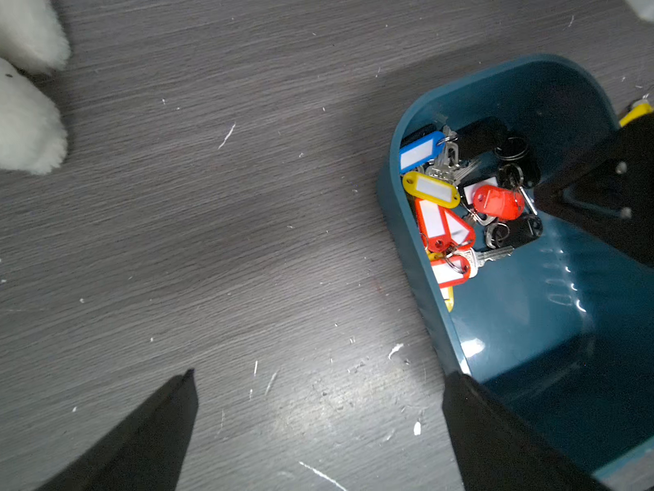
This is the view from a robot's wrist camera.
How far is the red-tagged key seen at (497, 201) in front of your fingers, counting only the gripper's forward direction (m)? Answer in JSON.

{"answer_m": 0.153}

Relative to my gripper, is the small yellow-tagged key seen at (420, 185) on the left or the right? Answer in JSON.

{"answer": "right"}

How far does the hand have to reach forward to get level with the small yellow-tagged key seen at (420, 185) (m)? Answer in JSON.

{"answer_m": 0.152}

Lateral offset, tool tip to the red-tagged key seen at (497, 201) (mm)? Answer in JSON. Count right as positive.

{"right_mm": 152}

